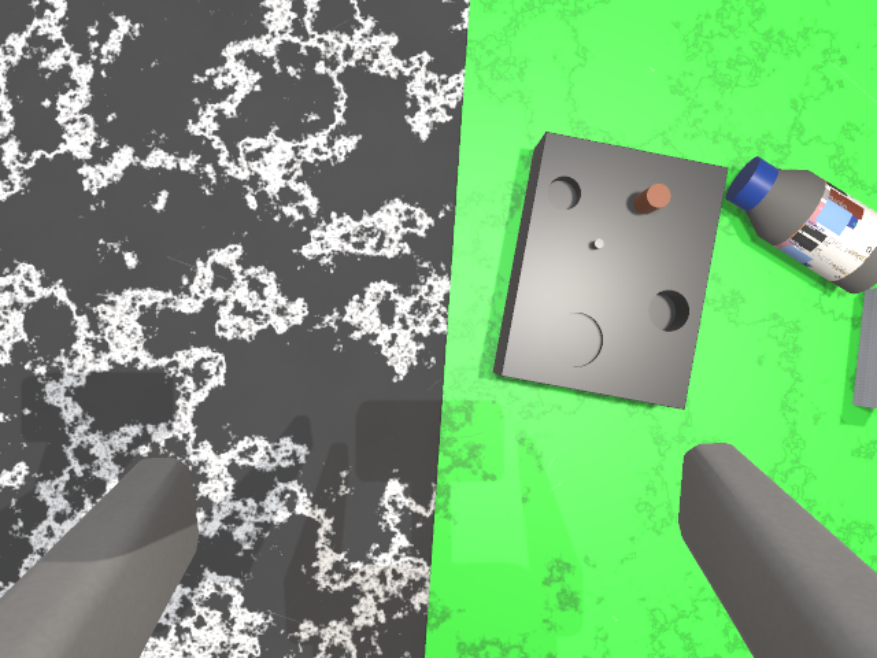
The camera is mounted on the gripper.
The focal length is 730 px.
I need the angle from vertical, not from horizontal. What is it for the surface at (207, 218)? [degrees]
90°

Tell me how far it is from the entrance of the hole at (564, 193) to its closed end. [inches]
0.5 inches

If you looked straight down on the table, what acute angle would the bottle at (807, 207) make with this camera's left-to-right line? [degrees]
31°

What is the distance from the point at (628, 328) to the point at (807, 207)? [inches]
4.8 inches

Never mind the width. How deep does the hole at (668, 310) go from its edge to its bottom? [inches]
0.9 inches

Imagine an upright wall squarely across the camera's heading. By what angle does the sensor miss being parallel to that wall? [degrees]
88°

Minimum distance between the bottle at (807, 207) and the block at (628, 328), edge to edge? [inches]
0.4 inches

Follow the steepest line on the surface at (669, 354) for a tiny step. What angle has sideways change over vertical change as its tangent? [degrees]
90°

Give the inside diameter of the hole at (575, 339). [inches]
1.2 inches

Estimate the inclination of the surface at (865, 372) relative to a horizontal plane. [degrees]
90°

